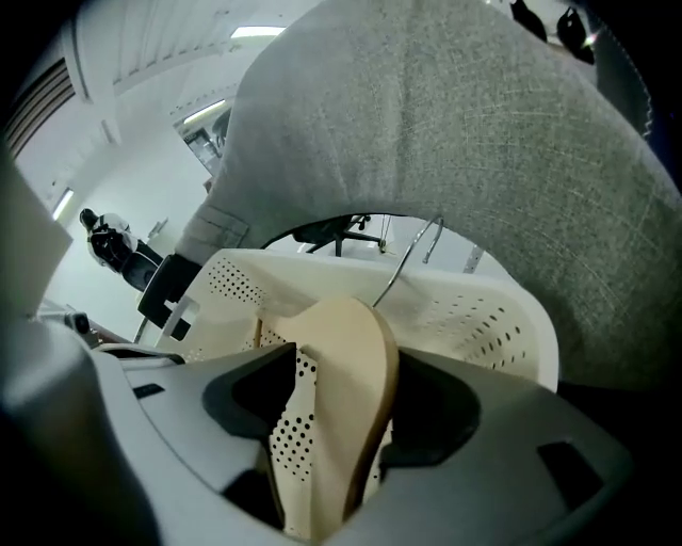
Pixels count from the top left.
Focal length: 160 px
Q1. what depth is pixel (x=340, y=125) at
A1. 13.7 centimeters

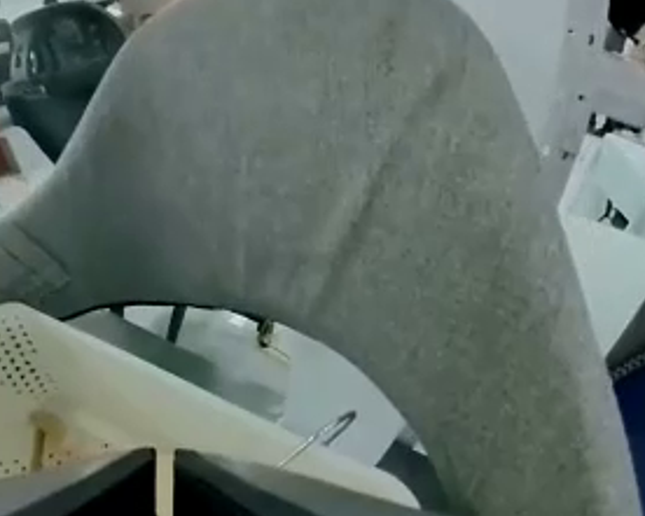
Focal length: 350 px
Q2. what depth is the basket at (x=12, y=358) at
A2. 22.0 centimeters

